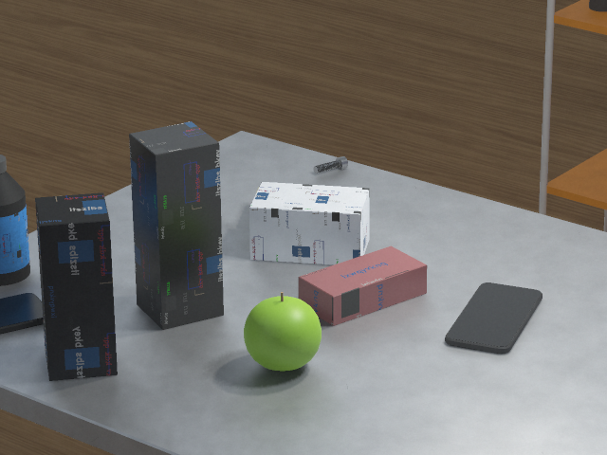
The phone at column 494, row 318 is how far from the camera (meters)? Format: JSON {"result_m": 2.30}
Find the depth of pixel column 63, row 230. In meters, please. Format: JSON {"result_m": 2.13}
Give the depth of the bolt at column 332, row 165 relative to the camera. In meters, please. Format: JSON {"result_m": 2.68}
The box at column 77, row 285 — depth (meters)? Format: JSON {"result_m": 2.15}
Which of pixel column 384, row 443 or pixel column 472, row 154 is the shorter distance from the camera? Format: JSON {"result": "pixel column 384, row 443"}
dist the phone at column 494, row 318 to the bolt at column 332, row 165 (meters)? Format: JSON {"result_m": 0.45}
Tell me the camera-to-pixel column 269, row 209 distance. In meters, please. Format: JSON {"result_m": 2.42}
